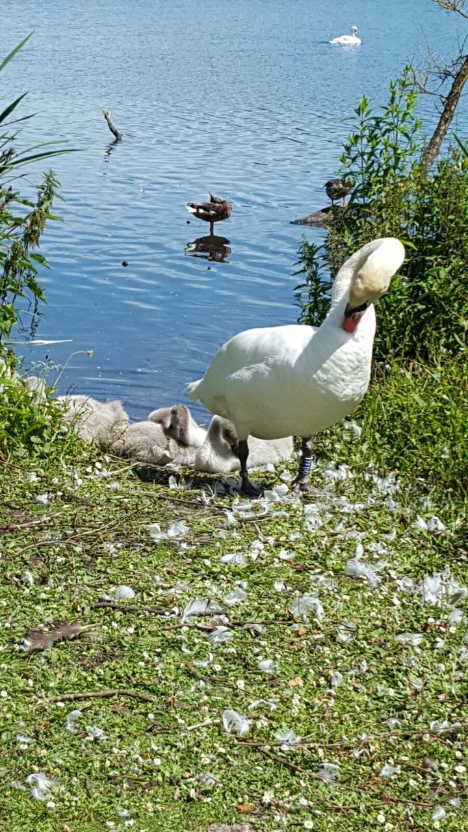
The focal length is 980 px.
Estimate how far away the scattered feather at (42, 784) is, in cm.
367.6
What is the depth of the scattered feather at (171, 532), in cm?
565.6
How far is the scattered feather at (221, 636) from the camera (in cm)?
465.2
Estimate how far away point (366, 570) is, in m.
5.344
